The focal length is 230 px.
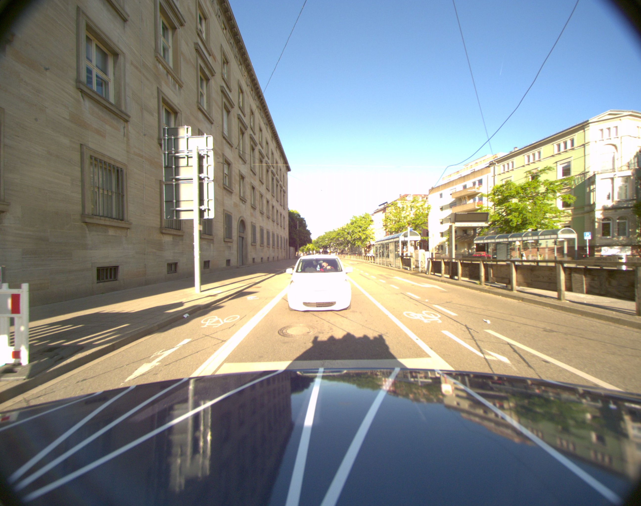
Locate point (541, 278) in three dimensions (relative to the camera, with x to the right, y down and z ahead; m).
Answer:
(6.19, 0.65, 6.33)

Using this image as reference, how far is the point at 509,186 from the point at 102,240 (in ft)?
122

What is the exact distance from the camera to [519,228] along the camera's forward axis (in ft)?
93.1

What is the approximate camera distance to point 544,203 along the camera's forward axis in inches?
1122

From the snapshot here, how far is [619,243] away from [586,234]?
18.2 ft

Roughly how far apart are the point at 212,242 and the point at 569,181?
37.2 m

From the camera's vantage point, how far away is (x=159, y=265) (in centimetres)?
1030

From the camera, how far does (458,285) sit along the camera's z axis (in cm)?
929

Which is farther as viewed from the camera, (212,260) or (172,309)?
(212,260)

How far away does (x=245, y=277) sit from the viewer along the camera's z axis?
563 inches

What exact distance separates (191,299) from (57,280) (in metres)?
3.37

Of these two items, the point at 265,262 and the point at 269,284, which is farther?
the point at 265,262

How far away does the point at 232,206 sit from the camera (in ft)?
61.2

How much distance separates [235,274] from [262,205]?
48.2 ft

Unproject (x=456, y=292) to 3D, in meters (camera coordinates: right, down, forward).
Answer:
(4.98, 1.38, 8.31)

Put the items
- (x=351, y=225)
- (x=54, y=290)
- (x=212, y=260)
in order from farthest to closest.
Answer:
(x=351, y=225) > (x=212, y=260) > (x=54, y=290)

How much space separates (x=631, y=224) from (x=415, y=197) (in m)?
29.8

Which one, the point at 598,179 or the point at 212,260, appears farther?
the point at 598,179

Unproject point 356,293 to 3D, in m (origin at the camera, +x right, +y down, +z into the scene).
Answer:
(1.40, 1.49, 8.90)

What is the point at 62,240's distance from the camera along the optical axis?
6.46 meters

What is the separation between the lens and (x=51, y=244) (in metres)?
6.21

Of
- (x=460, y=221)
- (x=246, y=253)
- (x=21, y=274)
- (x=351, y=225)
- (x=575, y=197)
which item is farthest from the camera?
(x=351, y=225)

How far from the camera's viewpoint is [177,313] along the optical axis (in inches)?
238
